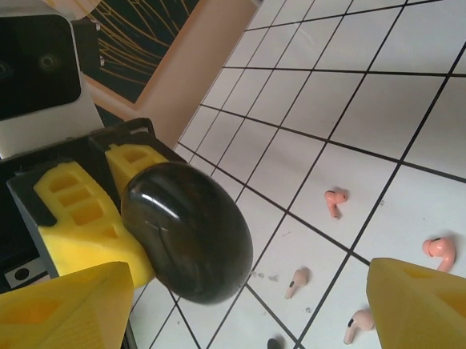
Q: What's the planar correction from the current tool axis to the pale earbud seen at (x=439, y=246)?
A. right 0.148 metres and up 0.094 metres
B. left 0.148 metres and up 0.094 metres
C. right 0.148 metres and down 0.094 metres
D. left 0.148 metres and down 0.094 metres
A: C
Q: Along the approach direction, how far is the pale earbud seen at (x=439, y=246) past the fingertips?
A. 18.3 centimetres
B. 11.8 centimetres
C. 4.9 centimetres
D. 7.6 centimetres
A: B
